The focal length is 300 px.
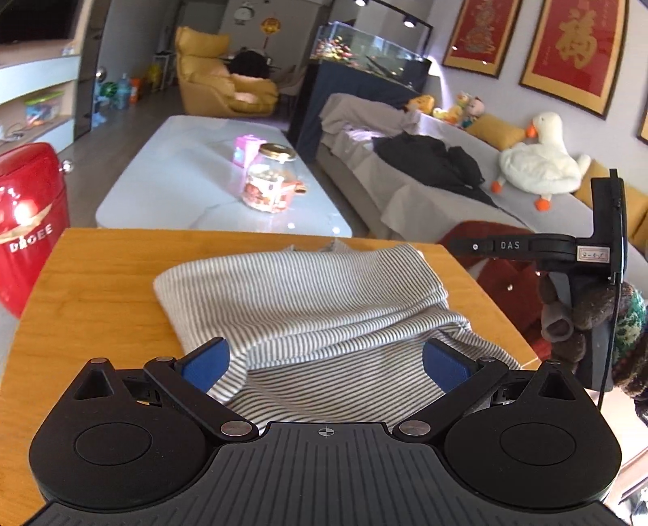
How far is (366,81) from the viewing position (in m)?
2.06

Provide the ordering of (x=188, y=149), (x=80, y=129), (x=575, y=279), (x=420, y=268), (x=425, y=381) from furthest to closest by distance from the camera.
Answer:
(x=80, y=129)
(x=188, y=149)
(x=420, y=268)
(x=425, y=381)
(x=575, y=279)

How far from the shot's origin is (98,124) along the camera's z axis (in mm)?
2114

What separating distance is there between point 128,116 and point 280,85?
94.27 inches

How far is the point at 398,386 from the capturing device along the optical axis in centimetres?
23.3

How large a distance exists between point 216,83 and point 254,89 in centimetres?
36.4

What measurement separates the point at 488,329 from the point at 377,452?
366mm

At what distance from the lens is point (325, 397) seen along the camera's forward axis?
0.21 meters

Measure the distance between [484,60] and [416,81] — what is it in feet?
2.39

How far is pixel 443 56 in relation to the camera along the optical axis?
2.00m

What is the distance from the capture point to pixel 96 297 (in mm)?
219

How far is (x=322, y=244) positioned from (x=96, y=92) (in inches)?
117.05

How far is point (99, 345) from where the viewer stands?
0.610ft

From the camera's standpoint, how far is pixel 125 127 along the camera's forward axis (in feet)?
7.21

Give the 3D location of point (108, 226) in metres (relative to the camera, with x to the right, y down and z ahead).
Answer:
(-0.410, -0.079, 0.467)

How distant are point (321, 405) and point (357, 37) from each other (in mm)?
2565

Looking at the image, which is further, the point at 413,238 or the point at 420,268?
the point at 413,238

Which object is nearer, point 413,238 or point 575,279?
point 575,279

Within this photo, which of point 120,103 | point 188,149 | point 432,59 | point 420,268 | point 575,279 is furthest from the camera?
point 120,103

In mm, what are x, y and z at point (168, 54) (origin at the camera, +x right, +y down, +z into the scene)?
(-2839, -3885, 3929)

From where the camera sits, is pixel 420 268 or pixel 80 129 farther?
pixel 80 129

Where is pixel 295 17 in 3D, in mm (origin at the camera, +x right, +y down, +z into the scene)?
(-539, -4591, 4136)

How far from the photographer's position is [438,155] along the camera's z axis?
4.287 ft
